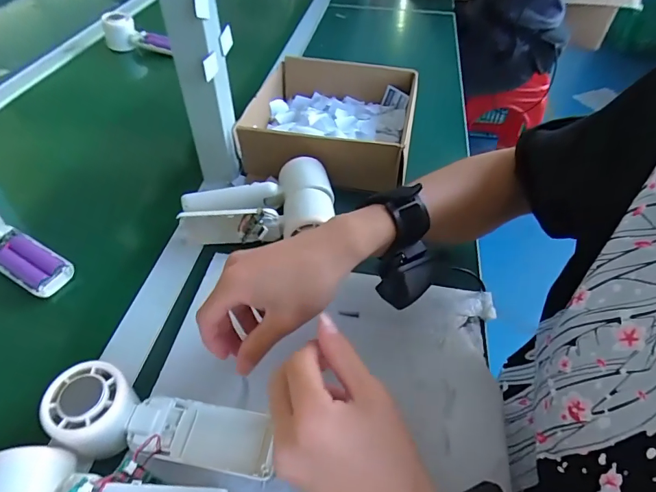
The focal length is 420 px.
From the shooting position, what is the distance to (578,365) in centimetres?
27.7

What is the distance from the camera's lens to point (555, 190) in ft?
1.005

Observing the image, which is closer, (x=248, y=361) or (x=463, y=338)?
(x=248, y=361)

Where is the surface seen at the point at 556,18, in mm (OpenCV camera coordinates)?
(652, -652, 1221)

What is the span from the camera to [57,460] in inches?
10.66

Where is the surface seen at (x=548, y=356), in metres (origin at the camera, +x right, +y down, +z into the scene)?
(0.158, 0.079, 0.305)

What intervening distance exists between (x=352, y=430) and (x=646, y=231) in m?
0.211

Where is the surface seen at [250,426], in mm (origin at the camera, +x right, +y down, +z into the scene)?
(-58, 135, 309)

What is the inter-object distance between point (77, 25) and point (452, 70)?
108.9 centimetres

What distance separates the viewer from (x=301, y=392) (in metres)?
0.234

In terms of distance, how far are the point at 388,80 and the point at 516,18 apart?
800mm

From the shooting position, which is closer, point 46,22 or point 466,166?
point 466,166

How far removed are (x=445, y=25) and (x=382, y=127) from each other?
599 millimetres

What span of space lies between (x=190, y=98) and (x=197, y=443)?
0.347 metres

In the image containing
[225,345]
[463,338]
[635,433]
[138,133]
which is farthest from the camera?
[138,133]

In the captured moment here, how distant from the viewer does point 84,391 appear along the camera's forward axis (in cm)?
29.1

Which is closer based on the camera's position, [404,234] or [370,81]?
[404,234]

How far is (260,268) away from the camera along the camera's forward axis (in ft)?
0.934

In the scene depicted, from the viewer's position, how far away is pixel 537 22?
1.199 m

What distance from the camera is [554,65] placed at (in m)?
1.324

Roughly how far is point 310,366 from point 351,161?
0.999ft

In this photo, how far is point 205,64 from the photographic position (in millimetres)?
414

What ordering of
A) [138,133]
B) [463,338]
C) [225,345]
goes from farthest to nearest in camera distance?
[138,133] → [463,338] → [225,345]
